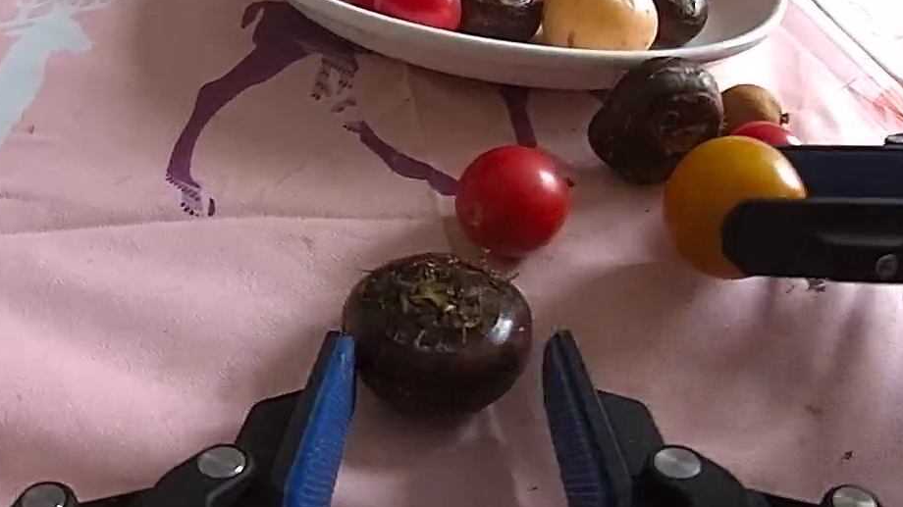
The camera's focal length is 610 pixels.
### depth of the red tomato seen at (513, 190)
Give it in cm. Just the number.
15.1

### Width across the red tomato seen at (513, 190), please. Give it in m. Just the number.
0.030

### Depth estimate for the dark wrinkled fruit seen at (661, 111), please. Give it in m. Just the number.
0.165

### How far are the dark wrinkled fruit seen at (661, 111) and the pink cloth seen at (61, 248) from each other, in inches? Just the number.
7.2

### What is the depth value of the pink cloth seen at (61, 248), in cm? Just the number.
15.5

